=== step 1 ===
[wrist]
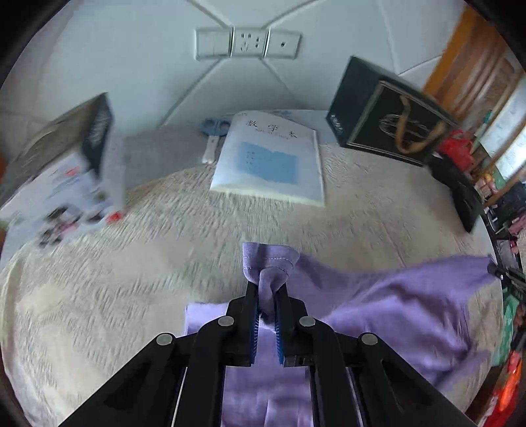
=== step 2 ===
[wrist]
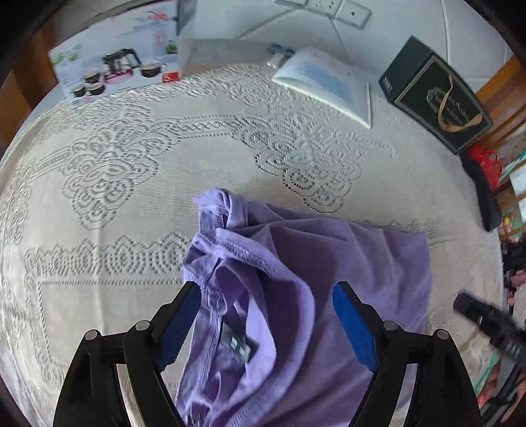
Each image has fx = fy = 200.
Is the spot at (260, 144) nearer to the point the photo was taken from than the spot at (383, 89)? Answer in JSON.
{"estimate": true}
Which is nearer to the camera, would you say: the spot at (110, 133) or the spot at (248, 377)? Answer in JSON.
{"estimate": "spot at (248, 377)"}
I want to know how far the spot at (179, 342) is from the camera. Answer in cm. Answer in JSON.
{"estimate_cm": 7.3}
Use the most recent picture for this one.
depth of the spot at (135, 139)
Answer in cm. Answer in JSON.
{"estimate_cm": 19.1}
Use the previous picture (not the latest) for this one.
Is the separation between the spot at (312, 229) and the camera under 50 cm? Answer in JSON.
{"estimate": true}
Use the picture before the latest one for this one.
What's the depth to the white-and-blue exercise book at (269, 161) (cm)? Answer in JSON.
{"estimate_cm": 31.7}
